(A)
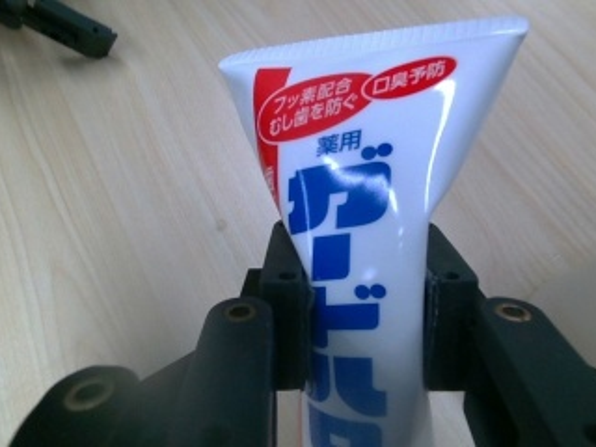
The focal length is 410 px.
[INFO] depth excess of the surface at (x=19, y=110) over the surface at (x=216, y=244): 38 millimetres
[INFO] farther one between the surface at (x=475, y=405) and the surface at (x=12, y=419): The surface at (x=12, y=419)
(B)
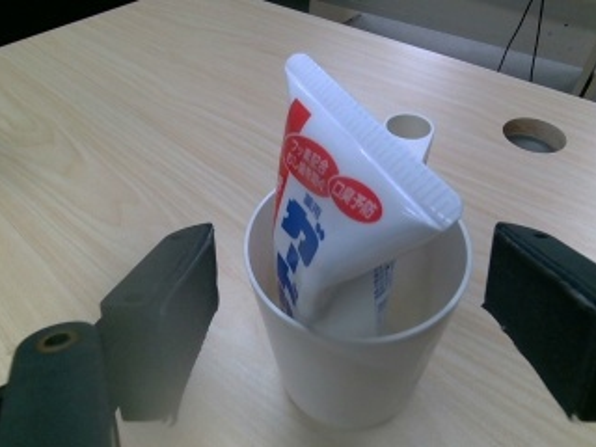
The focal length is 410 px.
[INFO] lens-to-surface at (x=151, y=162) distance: 327 millimetres
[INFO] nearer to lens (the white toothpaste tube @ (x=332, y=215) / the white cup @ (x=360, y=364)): The white toothpaste tube
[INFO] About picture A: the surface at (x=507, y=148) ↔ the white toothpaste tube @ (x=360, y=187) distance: 170 millimetres
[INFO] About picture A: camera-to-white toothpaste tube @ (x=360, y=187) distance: 77 millimetres
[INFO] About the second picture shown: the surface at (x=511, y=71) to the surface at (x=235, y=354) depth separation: 1079 millimetres
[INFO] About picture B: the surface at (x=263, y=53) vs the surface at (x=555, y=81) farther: The surface at (x=555, y=81)
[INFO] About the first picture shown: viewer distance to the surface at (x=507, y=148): 211 millimetres
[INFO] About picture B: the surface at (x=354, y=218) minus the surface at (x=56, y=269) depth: -175 millimetres
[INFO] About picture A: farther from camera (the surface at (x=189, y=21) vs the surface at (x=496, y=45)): The surface at (x=189, y=21)
